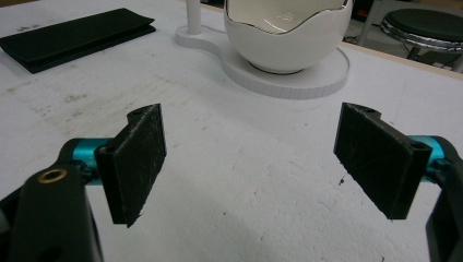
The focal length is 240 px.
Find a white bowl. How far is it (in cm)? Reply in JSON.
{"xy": [285, 33], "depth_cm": 21.5}
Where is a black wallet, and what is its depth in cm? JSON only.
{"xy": [44, 47], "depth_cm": 30.3}
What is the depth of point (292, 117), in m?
0.238
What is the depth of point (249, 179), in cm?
18.1
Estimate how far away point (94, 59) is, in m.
0.317
